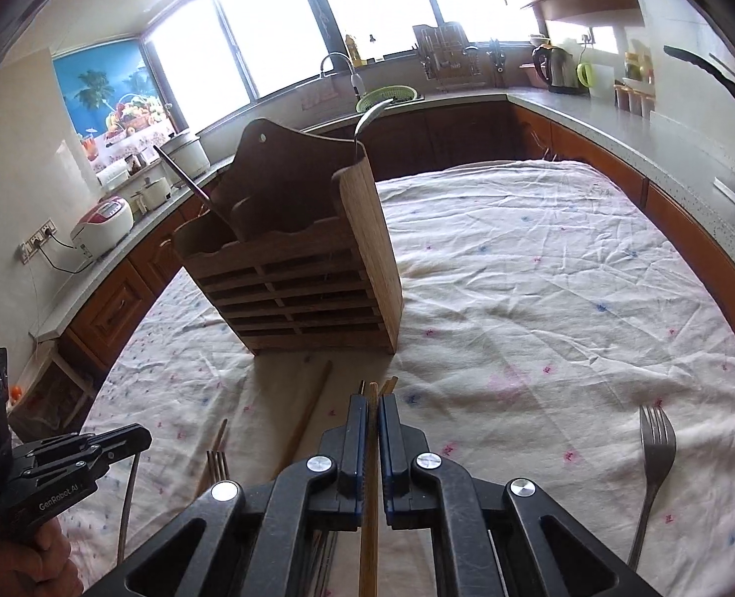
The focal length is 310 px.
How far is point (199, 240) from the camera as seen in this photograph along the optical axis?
0.712ft

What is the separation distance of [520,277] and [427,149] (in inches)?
44.93

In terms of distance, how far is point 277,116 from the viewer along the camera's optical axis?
5.485 ft

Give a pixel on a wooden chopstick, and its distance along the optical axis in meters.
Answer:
(369, 540), 0.089 meters

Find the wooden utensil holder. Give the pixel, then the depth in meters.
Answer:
(307,276), 0.197 meters

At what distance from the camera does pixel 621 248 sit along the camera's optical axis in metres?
0.23

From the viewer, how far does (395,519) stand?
0.06 meters

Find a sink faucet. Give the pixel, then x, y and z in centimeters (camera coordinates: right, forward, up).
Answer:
[354,77], at (-7.0, 135.9, 121.4)

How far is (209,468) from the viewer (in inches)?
7.50

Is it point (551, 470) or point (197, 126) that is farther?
point (197, 126)

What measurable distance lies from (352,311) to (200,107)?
253.4 cm

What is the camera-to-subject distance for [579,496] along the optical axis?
0.364 ft

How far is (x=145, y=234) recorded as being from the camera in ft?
3.19

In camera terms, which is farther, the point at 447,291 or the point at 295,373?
the point at 447,291

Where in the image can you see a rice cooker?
(103,223)

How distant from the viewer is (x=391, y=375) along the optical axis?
216 millimetres

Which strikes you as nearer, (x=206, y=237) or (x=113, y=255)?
(x=206, y=237)

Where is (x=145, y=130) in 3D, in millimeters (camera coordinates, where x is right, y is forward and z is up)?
(-1573, 1520, 1250)

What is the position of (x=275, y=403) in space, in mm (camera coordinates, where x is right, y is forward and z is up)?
(-73, 225, -82)

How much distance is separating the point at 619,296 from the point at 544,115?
75.2 centimetres

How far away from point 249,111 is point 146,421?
206.2 centimetres
